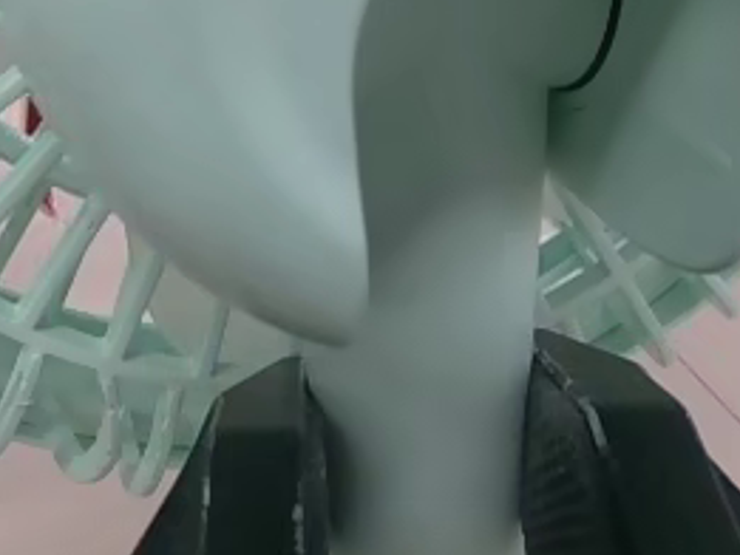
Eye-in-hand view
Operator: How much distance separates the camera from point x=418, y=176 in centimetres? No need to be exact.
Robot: 7
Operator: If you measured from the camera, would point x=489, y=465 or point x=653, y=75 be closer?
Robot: point x=653, y=75
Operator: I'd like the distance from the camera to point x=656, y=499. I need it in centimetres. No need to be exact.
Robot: 7
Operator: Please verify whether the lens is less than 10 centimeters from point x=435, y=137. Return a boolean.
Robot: True
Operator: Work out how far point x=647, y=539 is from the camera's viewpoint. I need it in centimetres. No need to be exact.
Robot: 7
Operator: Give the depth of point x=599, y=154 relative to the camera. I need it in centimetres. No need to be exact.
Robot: 7
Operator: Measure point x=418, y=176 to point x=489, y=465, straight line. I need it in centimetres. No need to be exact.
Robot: 3
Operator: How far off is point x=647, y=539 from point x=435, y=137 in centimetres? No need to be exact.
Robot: 3
